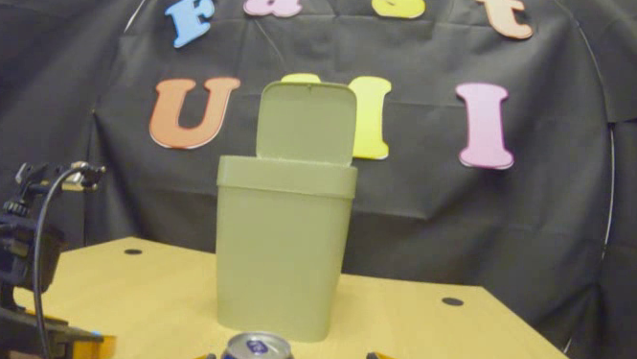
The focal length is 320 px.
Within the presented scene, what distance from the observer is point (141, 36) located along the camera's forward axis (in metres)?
1.00

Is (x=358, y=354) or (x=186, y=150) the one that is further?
(x=186, y=150)

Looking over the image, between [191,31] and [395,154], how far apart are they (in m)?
0.93

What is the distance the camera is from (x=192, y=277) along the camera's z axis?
24.56 inches

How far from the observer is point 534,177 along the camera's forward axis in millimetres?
732

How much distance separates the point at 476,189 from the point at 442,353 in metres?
0.55

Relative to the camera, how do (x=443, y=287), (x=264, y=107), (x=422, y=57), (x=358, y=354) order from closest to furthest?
(x=358, y=354)
(x=264, y=107)
(x=443, y=287)
(x=422, y=57)

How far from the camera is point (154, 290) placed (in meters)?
0.52

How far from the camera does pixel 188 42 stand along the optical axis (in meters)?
1.00

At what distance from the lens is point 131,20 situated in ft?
3.33

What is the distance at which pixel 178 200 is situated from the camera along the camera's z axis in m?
0.90

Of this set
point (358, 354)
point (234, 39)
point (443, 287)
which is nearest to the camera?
point (358, 354)

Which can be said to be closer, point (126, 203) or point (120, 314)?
point (120, 314)

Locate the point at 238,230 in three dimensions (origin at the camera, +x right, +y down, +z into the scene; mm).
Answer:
(-112, 79, 409)

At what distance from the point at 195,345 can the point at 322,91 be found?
0.55m

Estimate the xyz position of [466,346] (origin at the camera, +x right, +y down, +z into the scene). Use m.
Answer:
(0.264, 0.307, 0.404)

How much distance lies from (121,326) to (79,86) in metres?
0.97

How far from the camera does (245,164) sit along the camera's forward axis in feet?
1.34

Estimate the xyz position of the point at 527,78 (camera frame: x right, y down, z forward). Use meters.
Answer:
(0.662, -0.398, 0.753)

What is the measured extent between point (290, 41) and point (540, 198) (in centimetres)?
97.5

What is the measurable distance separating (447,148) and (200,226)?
784 mm

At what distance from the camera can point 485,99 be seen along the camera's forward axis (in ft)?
2.60

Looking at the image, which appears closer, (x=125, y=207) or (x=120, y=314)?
(x=120, y=314)
